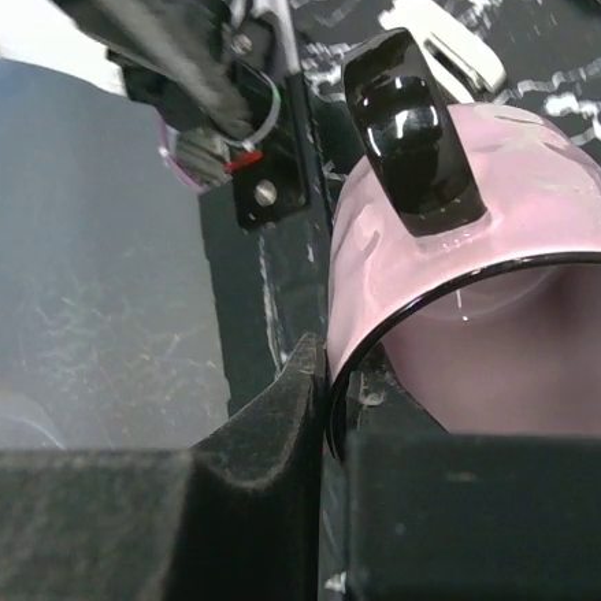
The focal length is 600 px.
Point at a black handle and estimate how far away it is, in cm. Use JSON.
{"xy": [400, 114], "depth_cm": 10.4}
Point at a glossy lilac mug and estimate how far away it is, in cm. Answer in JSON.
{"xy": [549, 323], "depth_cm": 17.8}
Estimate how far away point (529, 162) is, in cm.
13.2
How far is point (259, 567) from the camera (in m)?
0.056
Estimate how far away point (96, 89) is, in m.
0.639
